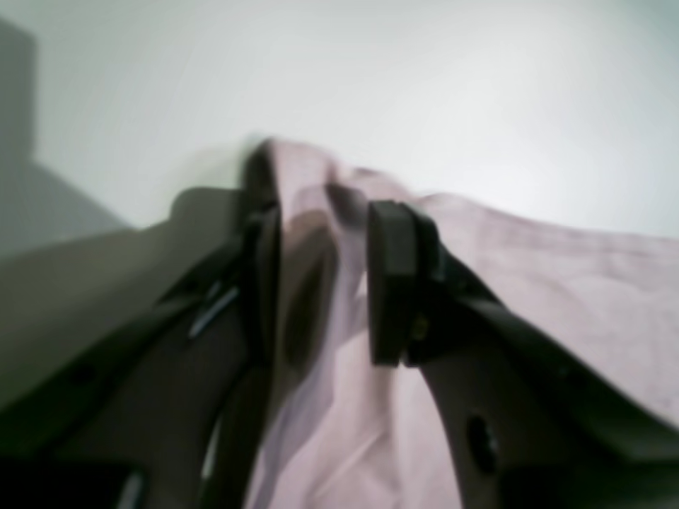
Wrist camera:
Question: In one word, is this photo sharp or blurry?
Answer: Blurry

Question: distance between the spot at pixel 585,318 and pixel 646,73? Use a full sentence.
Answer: A string stretched from the spot at pixel 585,318 to pixel 646,73 would measure 7.3 inches.

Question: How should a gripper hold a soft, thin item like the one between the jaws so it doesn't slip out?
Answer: Pinch it firmly, move slowly

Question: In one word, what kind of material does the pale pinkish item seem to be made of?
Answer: Fabric

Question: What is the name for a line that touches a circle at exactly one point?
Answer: A line that touches a circle at exactly one point is called a tangent.

